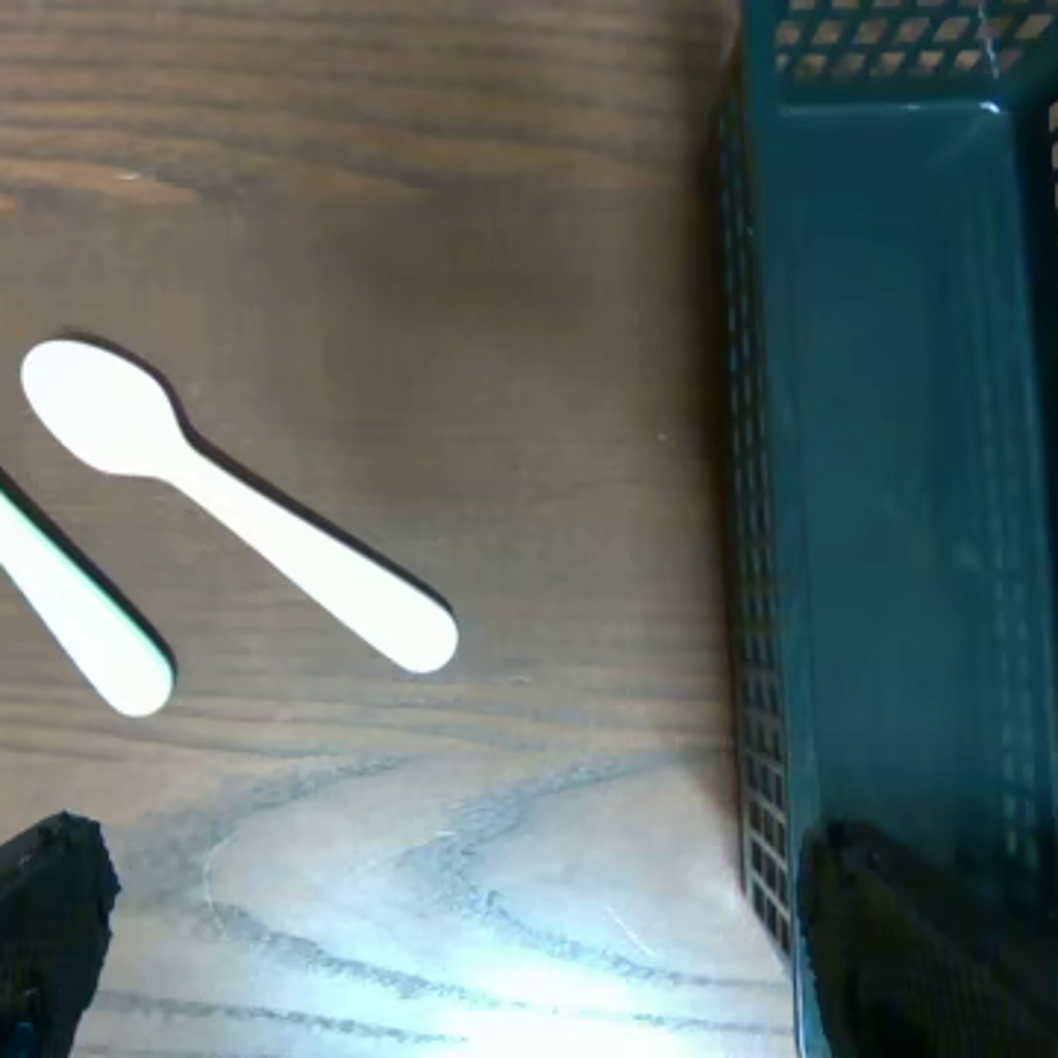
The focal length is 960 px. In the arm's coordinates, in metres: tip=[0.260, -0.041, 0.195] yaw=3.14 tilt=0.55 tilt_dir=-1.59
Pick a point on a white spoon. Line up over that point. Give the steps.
White spoon: at (101, 398)
Going straight down, the gripper lands at: (431, 699)
Gap right in the image: about -0.106 m
Gap up in the image: about 0.094 m
Image right, in the arm's axes = (cos(yaw), sin(yaw)) = (cos(3.14), sin(3.14)) = (-1.000, 0.002)
Image up, in the arm's axes = (-sin(yaw), cos(yaw)) = (-0.002, -1.000)
Move = gap right * image right + gap up * image up = -0.106 * (-1.000, 0.002) + 0.094 * (-0.002, -1.000) = (0.106, -0.094) m
Goal = tip + move = (0.260, -0.041) + (0.106, -0.094) = (0.366, -0.135) m
Distance to move = sqrt(0.106^2 + (-0.094)^2) = 0.142 m
Already lined up (within 0.02 m)? 0.142 >= 0.02, so no
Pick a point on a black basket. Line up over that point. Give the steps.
Black basket: at (1041, 692)
Going straight down, the gripper lands at: (431, 699)
Gap right in the image: about 0.192 m
Gap up in the image: about 0.003 m
Image right, in the arm's axes = (cos(yaw), sin(yaw)) = (cos(3.14), sin(3.14)) = (-1.000, 0.002)
Image up, in the arm's axes = (-sin(yaw), cos(yaw)) = (-0.002, -1.000)
Move = gap right * image right + gap up * image up = 0.192 * (-1.000, 0.002) + 0.003 * (-0.002, -1.000) = (-0.192, -0.003) m
Goal = tip + move = (0.260, -0.041) + (-0.192, -0.003) = (0.068, -0.044) m
Distance to move = sqrt((-0.192)^2 + (-0.003)^2) = 0.192 m
Already lined up (within 0.02 m)? 0.192 >= 0.02, so no
